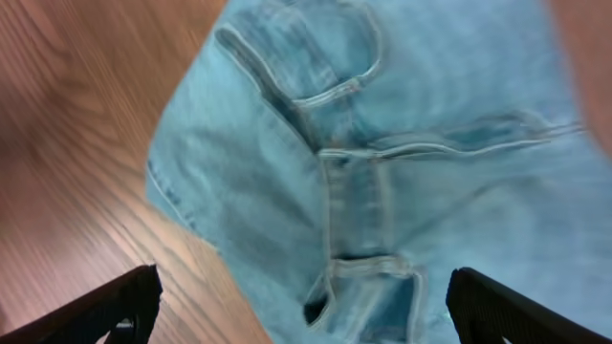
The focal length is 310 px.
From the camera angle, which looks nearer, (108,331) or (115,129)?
(108,331)

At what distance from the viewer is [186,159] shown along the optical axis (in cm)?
27.4

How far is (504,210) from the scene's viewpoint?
0.277 metres

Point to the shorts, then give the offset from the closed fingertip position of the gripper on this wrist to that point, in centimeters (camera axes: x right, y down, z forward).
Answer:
(383, 172), offset (7.1, -3.3, 18.0)

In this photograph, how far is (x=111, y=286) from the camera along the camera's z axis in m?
0.076

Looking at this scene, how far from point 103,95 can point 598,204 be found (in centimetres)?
45.4

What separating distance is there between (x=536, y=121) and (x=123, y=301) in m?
0.326

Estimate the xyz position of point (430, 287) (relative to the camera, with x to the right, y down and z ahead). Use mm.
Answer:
(112, 103, 272)

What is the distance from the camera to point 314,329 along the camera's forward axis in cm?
27.3

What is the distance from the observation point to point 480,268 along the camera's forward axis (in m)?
0.277

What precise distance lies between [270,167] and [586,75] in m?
0.292

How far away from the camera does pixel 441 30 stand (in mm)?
273

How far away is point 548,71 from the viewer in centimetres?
27.3

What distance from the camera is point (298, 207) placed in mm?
276

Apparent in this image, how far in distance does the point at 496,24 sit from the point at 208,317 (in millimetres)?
370

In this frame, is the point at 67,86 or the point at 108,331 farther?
the point at 67,86

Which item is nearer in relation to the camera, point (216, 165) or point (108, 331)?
point (108, 331)

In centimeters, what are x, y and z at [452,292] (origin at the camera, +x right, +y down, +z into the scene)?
(4.6, 3.8, 9.4)
